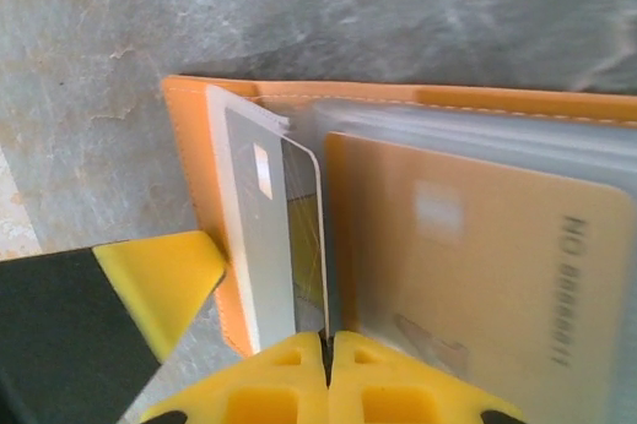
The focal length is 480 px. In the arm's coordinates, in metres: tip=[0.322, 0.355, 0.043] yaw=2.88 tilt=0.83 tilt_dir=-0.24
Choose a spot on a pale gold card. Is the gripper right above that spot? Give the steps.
Pale gold card: pixel (489, 268)
Going straight down, the gripper lands at: (384, 319)
Offset right in the image ≈ 0.021 m
Offset up in the image ≈ 0.025 m
Image right, in the arm's axes = (cos(yaw), sin(yaw)) = (cos(2.88), sin(2.88)) = (-0.966, 0.259)
Image up, in the arm's axes = (-sin(yaw), cos(yaw)) = (-0.259, -0.966)
Move = offset right × image right + offset up × image up = 0.021 × (-0.966, 0.259) + 0.025 × (-0.259, -0.966) = (-0.027, -0.019) m
New position = tip + move = (0.322, 0.355) + (-0.027, -0.019) = (0.295, 0.336) m
Distance to move = √((-0.027)² + (-0.019)²) = 0.033 m
Lined up (within 0.02 m)? 0.033 ≥ 0.02, so no
